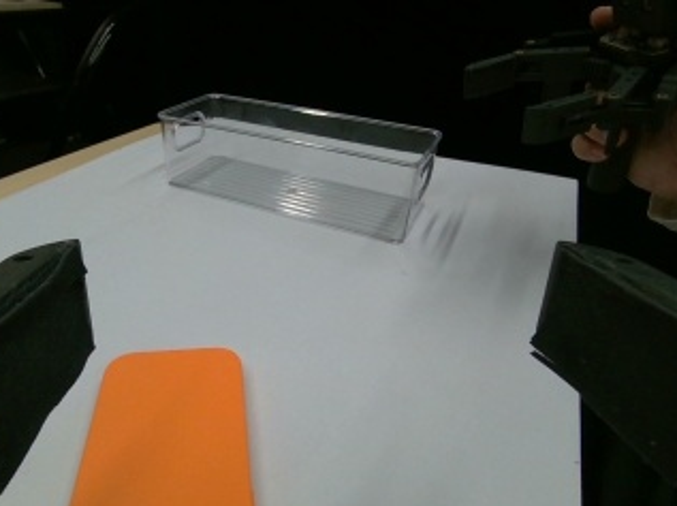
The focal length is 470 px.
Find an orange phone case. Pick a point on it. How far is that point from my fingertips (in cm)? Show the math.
Where the fingertips would meet: pixel (325, 264), depth ≈ 11.2 cm
Orange phone case: pixel (165, 453), depth ≈ 21.1 cm
Forward = object depth - fingertip depth = 21.1 - 11.2 = 9.9 cm
Right of the fingertips ≈ -6.4 cm
Down from the fingertips ≈ 8.8 cm
Straight-line distance = √(forward² + right² + down²) = √(9.9² + (-6.4)² + 8.8²) = 14.7 cm
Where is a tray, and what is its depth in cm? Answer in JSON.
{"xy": [329, 167], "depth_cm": 39.5}
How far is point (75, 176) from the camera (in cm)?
50.2
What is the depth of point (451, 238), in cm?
41.2
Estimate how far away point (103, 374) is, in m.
0.25
